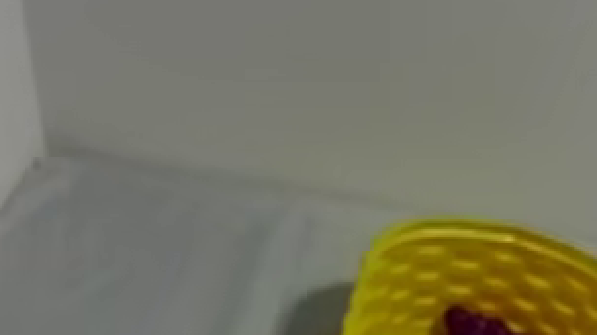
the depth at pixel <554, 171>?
Roughly 24.0in.
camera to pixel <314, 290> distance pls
Roughly 23.3in.
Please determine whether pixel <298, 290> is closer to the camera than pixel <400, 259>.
No.
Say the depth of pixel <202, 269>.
Roughly 24.0in.
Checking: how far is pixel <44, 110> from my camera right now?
Roughly 27.5in.
